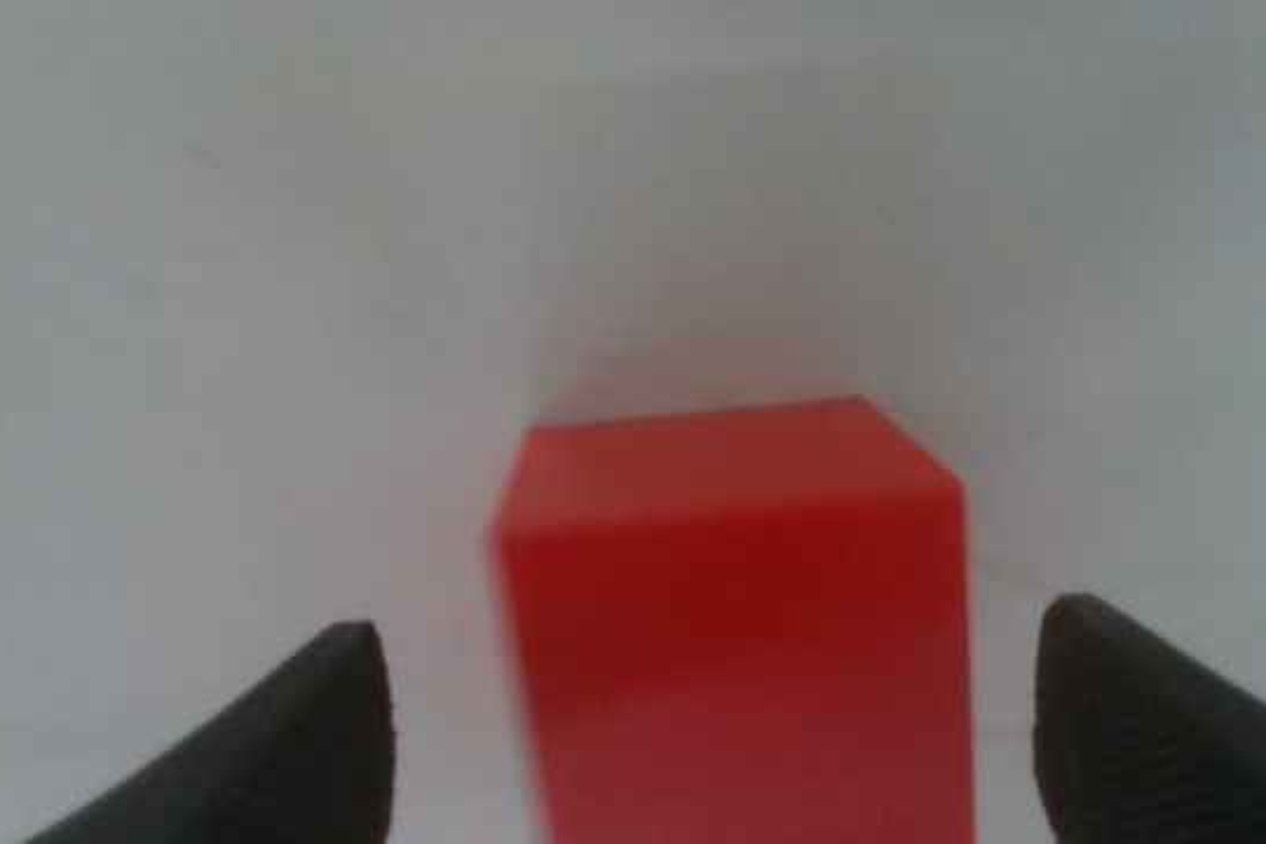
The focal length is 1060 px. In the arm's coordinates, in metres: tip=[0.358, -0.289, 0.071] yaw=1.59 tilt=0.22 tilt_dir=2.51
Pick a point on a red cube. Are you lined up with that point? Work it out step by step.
Red cube: pixel (737, 622)
Going straight down, the gripper lands at: (720, 690)
Error right in the image ≈ 0.002 m
Error up in the image ≈ 0.008 m
Image right, in the arm's axes = (cos(yaw), sin(yaw)) = (cos(1.59), sin(1.59)) = (-0.019, 1.000)
Image up, in the arm's axes = (-sin(yaw), cos(yaw)) = (-1.000, -0.019)
Move = error right × image right + error up × image up = 0.002 × (-0.019, 1.000) + 0.008 × (-1.000, -0.019) = (-0.008, 0.002) m
New position = tip + move = (0.358, -0.289) + (-0.008, 0.002) = (0.350, -0.287) m
Length of the move = √((-0.008)² + 0.002²) = 0.008 m
Lined up (within 0.02 m)? 0.008 < 0.02, so yes
